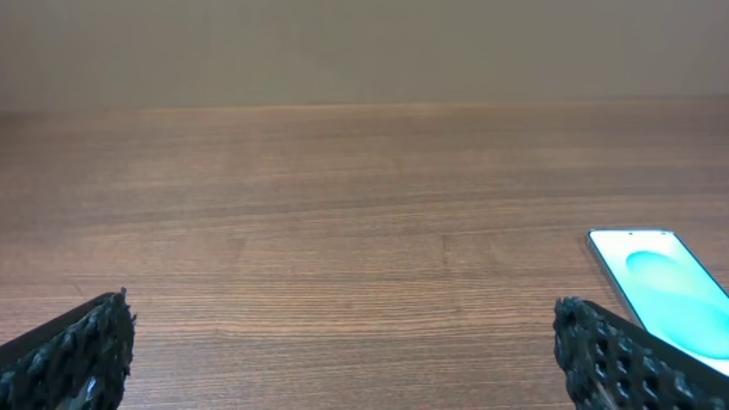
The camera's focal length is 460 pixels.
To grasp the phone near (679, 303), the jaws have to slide right.
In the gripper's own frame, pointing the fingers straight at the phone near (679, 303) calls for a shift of 9 inches to the right and 6 inches down.
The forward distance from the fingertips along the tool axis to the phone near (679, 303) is 6 inches.
